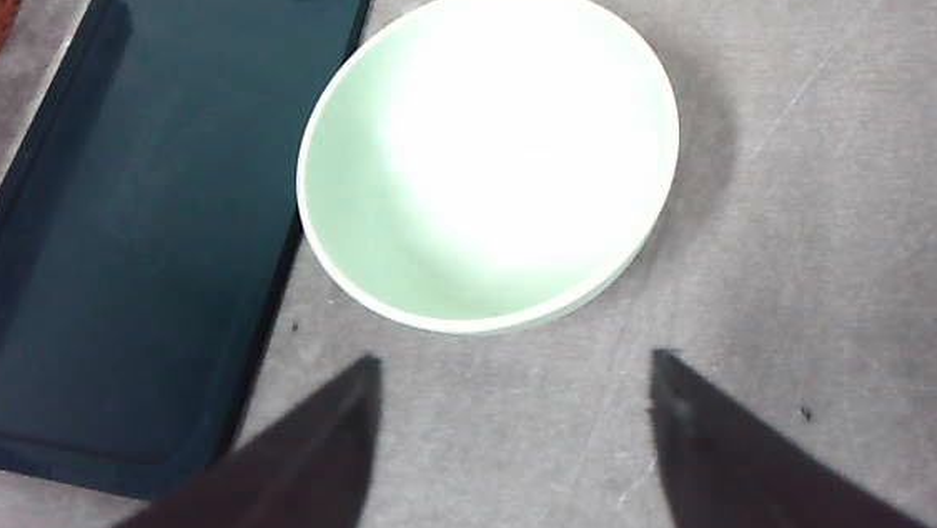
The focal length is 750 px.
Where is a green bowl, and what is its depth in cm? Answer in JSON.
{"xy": [490, 157], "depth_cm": 32.7}
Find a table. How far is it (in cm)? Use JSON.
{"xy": [831, 49], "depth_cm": 31.1}
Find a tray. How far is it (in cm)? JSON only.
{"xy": [117, 232], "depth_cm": 34.2}
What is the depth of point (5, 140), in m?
0.388
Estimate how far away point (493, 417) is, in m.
0.274
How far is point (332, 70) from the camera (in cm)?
35.7
